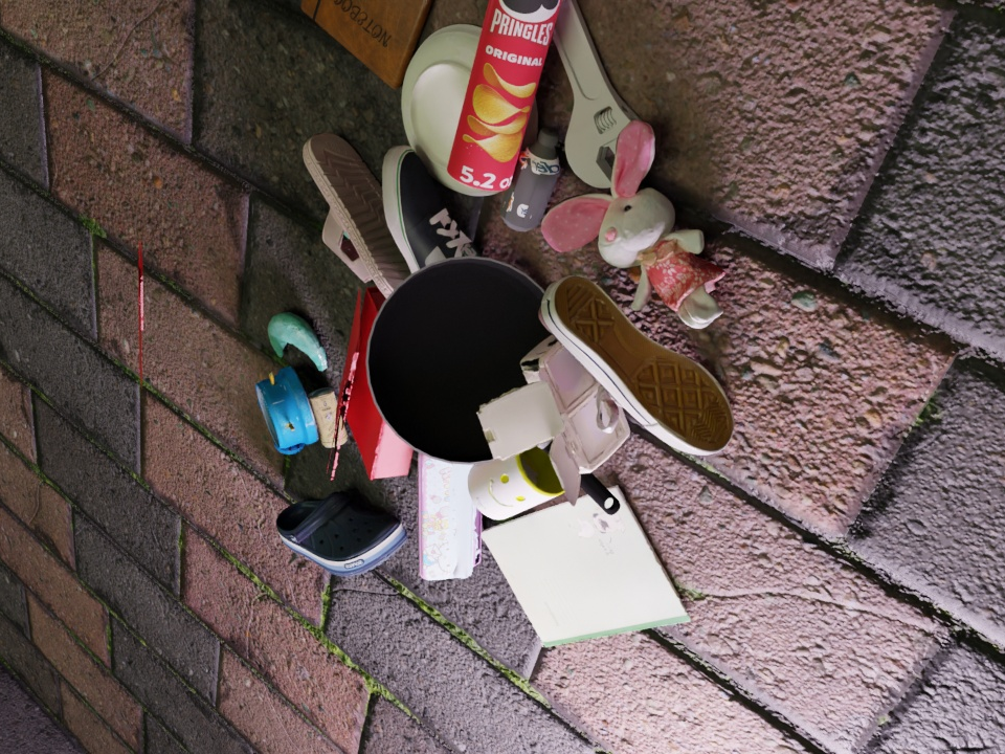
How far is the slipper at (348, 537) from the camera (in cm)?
141.9
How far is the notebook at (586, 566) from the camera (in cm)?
119.9
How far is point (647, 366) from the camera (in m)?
0.931
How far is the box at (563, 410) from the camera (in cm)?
99.1
